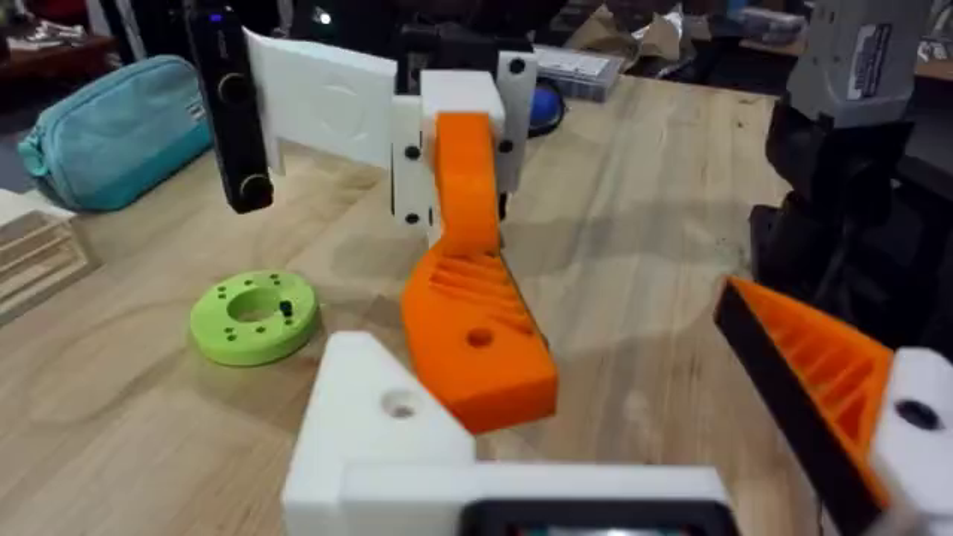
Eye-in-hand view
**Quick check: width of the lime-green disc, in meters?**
0.086

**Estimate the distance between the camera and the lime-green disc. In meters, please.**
0.410

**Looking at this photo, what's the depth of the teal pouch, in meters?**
0.526

